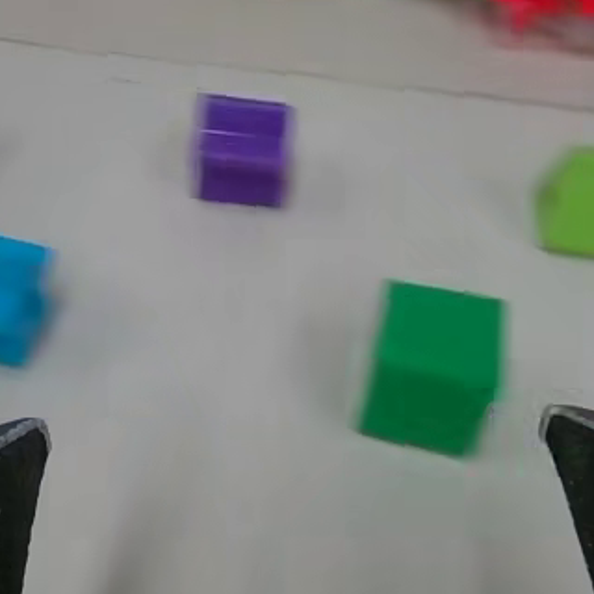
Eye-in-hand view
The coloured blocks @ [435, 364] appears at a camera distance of 15.9 cm.
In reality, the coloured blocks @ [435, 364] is 2.8 cm wide.
